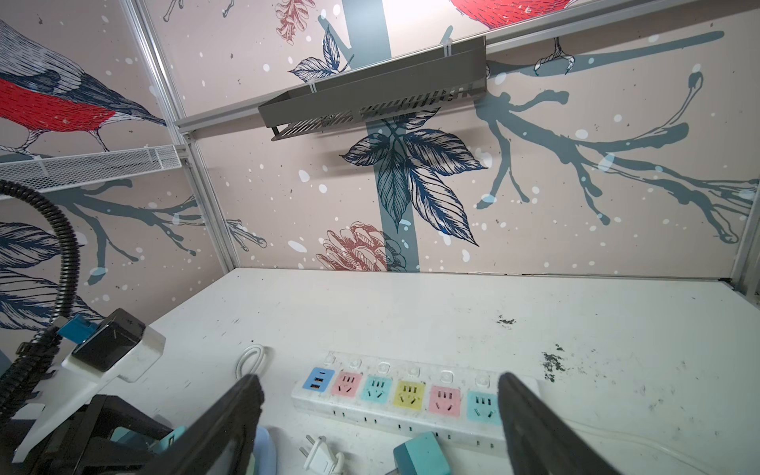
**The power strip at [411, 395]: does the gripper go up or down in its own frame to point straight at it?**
Down.

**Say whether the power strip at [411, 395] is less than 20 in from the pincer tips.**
Yes.

